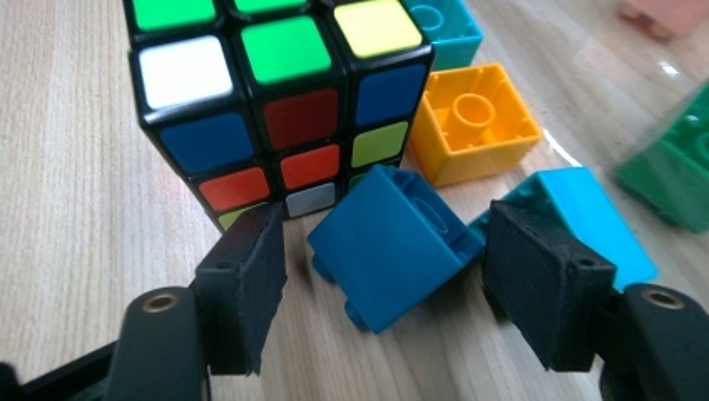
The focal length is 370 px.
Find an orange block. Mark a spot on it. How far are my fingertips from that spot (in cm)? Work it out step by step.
Where the fingertips would meet: pixel (382, 222), depth: about 11.2 cm
Orange block: pixel (475, 131), depth: about 11.0 cm
Ahead = object depth - fingertip depth = 11.0 - 11.2 = -0.2 cm
Right of the fingertips: about 2.8 cm
Down from the fingertips: about -2.8 cm
Straight-line distance = sqrt(ahead^2 + right^2 + down^2) = sqrt((-0.2)^2 + 2.8^2 + (-2.8)^2) = 4.0 cm
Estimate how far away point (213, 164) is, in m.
0.076
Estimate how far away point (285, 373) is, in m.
0.097
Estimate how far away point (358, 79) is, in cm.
7.0
